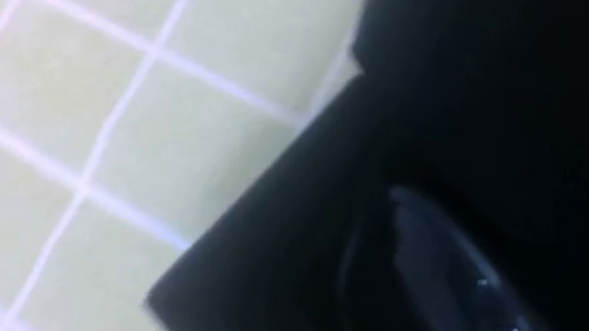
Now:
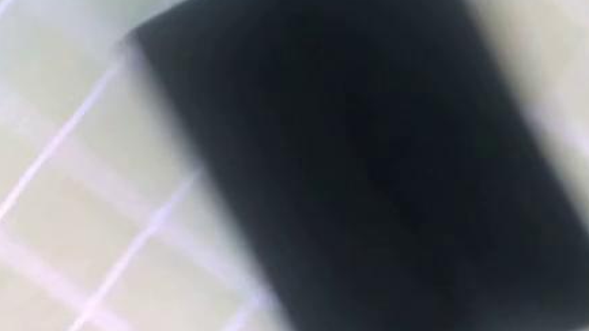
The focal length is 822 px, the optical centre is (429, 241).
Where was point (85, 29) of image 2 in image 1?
[238, 164]
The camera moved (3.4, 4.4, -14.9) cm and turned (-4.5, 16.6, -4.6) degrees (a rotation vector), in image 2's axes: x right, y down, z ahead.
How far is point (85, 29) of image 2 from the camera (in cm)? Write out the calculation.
Same point in image 1: (238, 164)
Lens distortion: small
Without the rotation = (238, 164) rotated by (4.5, -16.6, 4.6) degrees = (-33, 57)
Disparity in x = -33 - 85 = -118 px
Pixels from centre = -33 - 429 = -462 px
Depth = (focal length × move right - pixels from centre × move ahead) / disparity = (822 × 3.4 - (-462) × (-14.9)) / (-118) = (2794.8 - 6883.8) / (-118) = -4089 / (-118) = 34.7 cm
